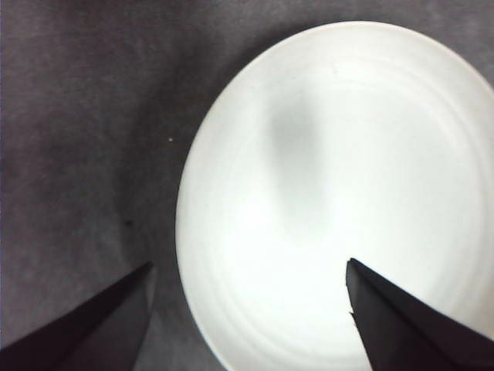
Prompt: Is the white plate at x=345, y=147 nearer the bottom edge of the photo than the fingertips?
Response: No

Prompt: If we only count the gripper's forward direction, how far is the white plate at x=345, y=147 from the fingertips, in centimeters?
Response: Approx. 9.4 centimeters

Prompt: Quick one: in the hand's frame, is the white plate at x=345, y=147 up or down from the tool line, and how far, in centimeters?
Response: 2.0 centimeters up

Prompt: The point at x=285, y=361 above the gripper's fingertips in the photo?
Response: No

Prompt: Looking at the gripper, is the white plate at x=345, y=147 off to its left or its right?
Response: Right

